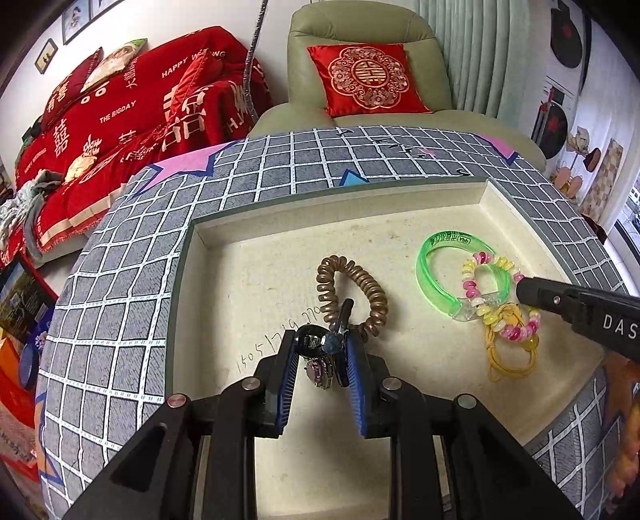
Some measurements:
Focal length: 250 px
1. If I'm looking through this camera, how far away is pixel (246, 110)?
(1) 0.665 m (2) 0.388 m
(1)
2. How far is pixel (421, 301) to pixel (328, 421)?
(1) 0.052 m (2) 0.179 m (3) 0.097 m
(3)
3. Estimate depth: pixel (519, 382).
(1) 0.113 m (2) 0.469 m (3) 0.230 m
(1)
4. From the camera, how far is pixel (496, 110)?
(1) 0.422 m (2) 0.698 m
(2)
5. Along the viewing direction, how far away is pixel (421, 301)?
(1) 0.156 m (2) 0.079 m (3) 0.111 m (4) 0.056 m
(1)
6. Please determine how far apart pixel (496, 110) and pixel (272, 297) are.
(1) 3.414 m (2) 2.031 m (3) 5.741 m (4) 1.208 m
(4)
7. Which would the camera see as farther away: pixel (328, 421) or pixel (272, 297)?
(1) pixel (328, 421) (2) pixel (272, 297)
(2)
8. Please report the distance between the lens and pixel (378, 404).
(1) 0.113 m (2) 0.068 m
(2)
